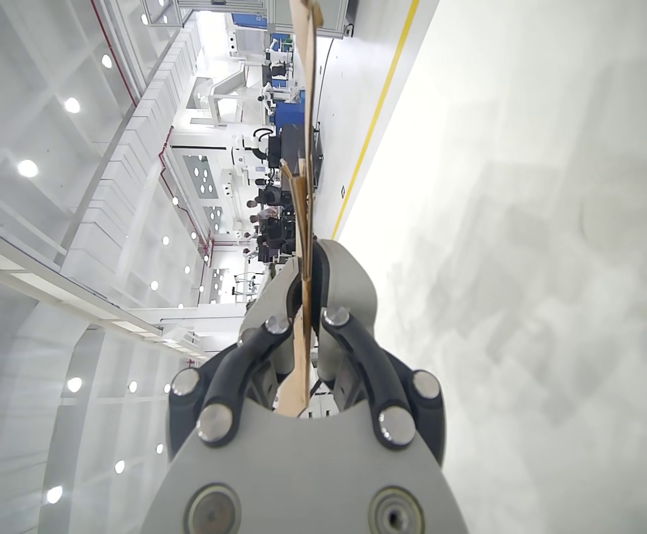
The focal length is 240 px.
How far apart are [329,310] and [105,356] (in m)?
6.285

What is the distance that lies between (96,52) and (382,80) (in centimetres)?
573.5

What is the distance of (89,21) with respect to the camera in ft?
12.106

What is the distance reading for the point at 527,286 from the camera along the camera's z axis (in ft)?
0.581

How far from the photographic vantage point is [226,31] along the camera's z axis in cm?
641.5

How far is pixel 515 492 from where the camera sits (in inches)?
7.11

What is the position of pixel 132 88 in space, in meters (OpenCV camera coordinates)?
(-3.955, -3.664, 4.871)

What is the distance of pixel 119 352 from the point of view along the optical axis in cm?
481.5

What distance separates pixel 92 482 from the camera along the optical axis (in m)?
3.701

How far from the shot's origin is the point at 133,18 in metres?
4.516

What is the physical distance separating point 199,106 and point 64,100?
362.8cm

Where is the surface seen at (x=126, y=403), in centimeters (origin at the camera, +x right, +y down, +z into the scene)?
(-401.8, 309.8, 484.1)

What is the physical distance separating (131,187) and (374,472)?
6.161 meters

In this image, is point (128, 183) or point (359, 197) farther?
point (128, 183)

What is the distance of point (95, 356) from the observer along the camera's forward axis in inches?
167.91

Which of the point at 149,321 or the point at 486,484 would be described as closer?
the point at 486,484

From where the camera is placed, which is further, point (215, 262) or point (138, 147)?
point (215, 262)
